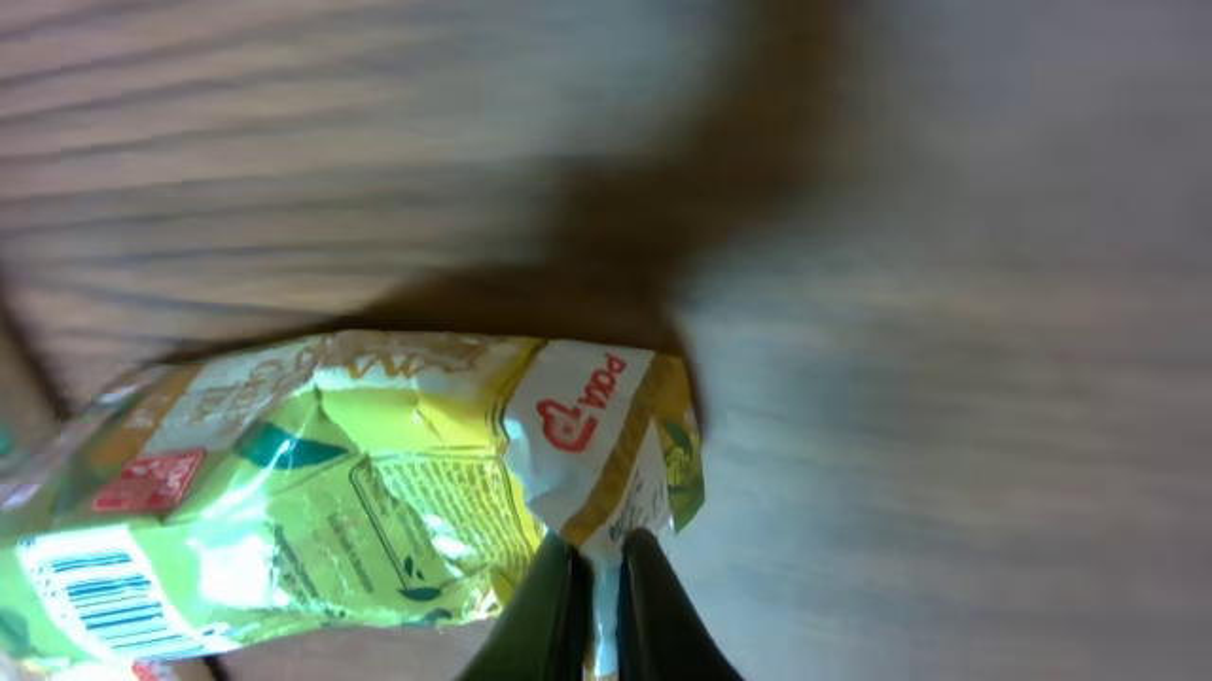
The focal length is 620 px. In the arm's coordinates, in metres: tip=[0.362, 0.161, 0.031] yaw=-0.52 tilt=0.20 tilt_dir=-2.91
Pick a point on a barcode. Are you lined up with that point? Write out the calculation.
Barcode: at (110, 611)
Spot straight below the gripper: (628, 409)
Error right in the picture ≈ -0.091 m
Error up in the picture ≈ -0.023 m
Picture right, in the arm's axes = (cos(yaw), sin(yaw)) = (cos(-0.52), sin(-0.52)) = (0.868, -0.497)
Picture up, in the arm's axes = (-sin(yaw), cos(yaw)) = (0.497, 0.868)
Move = error right * picture right + error up * picture up = -0.091 * (0.868, -0.497) + (-0.023) * (0.497, 0.868) = (-0.090, 0.025) m
Goal = tip + move = (0.362, 0.161) + (-0.090, 0.025) = (0.272, 0.186) m
Length of the move = sqrt((-0.090)^2 + 0.025^2) = 0.093 m
Lined up (within 0.02 m)? 0.093 >= 0.02, so no
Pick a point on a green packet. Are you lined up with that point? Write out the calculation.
Green packet: at (322, 481)
Spot straight below the gripper: (628, 409)
Error right in the picture ≈ -0.050 m
Error up in the picture ≈ 0.003 m
Picture right, in the arm's axes = (cos(yaw), sin(yaw)) = (cos(-0.52), sin(-0.52)) = (0.868, -0.497)
Picture up, in the arm's axes = (-sin(yaw), cos(yaw)) = (0.497, 0.868)
Move = error right * picture right + error up * picture up = -0.050 * (0.868, -0.497) + 0.003 * (0.497, 0.868) = (-0.042, 0.027) m
Goal = tip + move = (0.362, 0.161) + (-0.042, 0.027) = (0.320, 0.188) m
Length of the move = sqrt((-0.042)^2 + 0.027^2) = 0.050 m
Lined up (within 0.02 m)? 0.050 >= 0.02, so no
